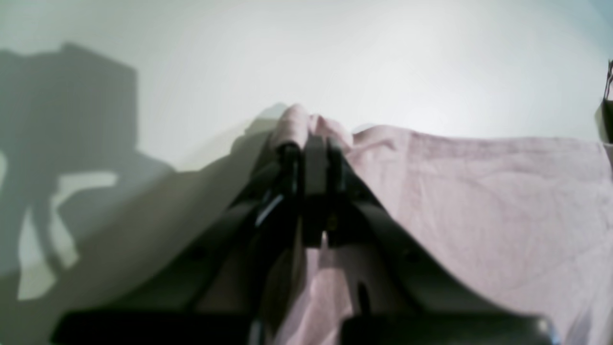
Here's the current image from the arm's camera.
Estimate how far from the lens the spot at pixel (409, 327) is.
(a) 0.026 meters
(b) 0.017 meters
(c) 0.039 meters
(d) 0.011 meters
(c)
